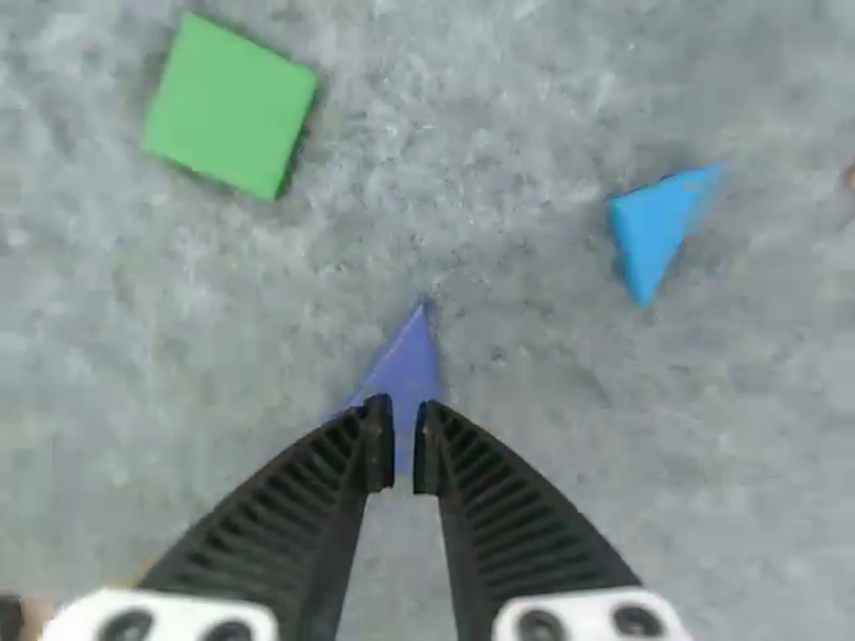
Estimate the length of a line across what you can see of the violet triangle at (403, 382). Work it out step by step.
True span ≈ 2.4 cm
Endpoints: (368, 370), (439, 395)
Apparent span = √((439 − 368)² + (395 − 370)²) = 75 px
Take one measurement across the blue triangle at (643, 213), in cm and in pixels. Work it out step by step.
True span ≈ 2.5 cm
Endpoints: (615, 197), (683, 236)
Apparent span = √((683 − 615)² + (236 − 197)²) = 78 px
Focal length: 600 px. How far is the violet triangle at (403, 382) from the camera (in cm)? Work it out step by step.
Distance = focal length × true span / apparent span = 600 × 2.4 / 75 = 19.2 cm
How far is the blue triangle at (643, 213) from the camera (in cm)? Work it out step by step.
Distance = focal length × true span / apparent span = 600 × 2.5 / 78 = 19.2 cm
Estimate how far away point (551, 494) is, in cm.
9.8
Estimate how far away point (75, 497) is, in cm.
17.9
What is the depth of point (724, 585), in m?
0.236
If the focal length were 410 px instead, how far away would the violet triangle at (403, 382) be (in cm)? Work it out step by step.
Distance = focal length × true span / apparent span = 410 × 2.4 / 75 = 13.1 cm
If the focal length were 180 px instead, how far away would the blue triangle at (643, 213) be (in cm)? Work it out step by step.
Distance = focal length × true span / apparent span = 180 × 2.5 / 78 = 5.8 cm
